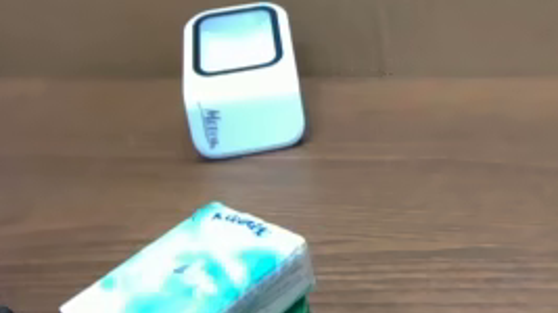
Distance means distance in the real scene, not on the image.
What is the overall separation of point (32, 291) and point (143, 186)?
4.59 inches

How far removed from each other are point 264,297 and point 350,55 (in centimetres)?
44.0

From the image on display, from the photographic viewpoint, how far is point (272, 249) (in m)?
0.25

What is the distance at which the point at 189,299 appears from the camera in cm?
23.7

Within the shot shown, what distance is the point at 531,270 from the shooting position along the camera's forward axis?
0.37 meters

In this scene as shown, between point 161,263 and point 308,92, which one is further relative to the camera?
point 308,92

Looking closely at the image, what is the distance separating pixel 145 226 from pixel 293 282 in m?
0.25

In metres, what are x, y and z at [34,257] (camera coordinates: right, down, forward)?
(-0.158, 0.065, 0.483)

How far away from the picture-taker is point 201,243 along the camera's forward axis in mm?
261

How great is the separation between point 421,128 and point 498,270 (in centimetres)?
18.7

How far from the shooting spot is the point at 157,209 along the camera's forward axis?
1.662 ft

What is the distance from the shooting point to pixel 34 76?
812mm

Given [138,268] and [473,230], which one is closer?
[138,268]

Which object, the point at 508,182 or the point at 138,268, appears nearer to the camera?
the point at 138,268

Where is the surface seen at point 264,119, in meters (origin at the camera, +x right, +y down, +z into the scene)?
(-0.010, -0.029, 0.538)

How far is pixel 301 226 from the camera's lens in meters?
0.45

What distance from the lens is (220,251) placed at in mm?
255

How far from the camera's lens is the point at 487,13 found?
57.9cm

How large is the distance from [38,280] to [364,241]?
20.5 cm

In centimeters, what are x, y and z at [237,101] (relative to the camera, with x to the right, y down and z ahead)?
(-3.0, -4.3, 53.1)

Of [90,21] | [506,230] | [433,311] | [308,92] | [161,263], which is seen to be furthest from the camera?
[90,21]

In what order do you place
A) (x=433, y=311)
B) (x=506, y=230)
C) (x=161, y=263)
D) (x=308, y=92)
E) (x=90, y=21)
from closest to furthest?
(x=161, y=263)
(x=433, y=311)
(x=506, y=230)
(x=308, y=92)
(x=90, y=21)

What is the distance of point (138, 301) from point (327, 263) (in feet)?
0.63
